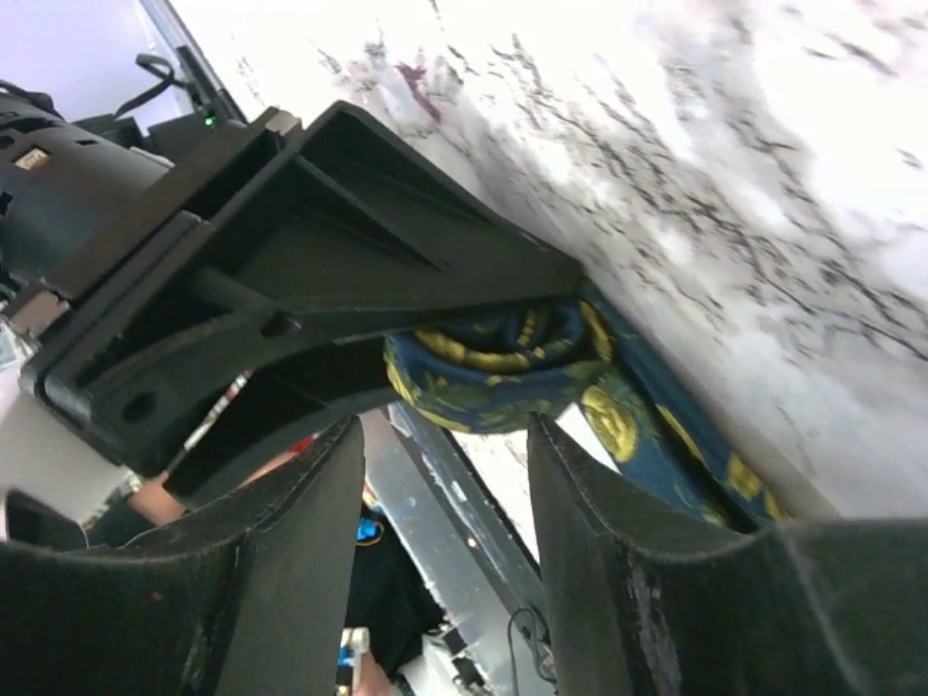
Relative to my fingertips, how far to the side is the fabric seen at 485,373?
Roughly 11 millimetres to the right for the fabric seen at 485,373.
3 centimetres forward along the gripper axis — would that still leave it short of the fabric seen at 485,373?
no
